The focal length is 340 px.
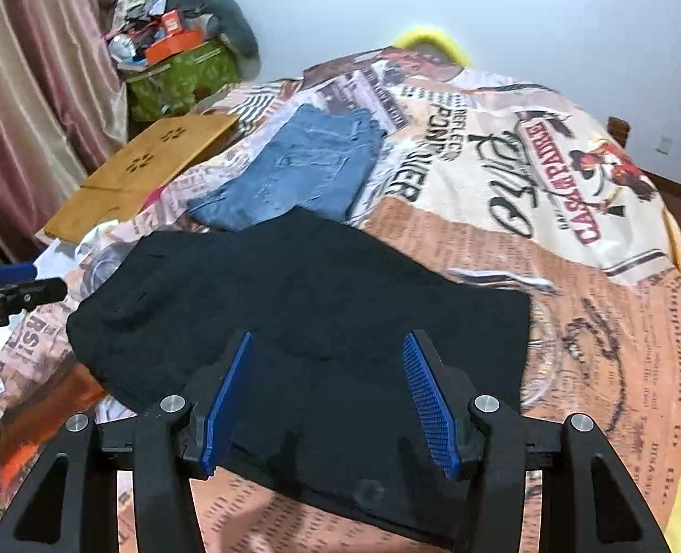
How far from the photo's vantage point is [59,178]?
3.652ft

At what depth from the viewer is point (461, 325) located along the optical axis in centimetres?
23.8

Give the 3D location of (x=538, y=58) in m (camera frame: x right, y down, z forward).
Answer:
(0.863, -0.905, 1.030)

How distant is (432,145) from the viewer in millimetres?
515

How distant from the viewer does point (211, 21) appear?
1.172 meters

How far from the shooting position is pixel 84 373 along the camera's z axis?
0.280 meters

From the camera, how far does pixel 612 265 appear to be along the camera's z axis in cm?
30.4

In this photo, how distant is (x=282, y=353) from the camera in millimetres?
228

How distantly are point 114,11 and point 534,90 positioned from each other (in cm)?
208.1

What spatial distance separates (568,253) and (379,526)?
33.4 cm

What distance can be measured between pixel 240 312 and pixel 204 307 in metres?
0.037

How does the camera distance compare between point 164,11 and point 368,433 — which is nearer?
point 368,433

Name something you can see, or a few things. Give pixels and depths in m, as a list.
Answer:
- bed (583,332): 0.254 m

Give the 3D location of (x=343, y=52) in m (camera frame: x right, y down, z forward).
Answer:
(0.024, -1.047, 1.332)

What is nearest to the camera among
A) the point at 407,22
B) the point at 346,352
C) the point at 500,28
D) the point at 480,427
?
the point at 480,427

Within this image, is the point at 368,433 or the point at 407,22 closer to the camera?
the point at 368,433

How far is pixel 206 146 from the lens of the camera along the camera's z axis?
0.702m

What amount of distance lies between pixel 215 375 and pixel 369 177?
42.4cm
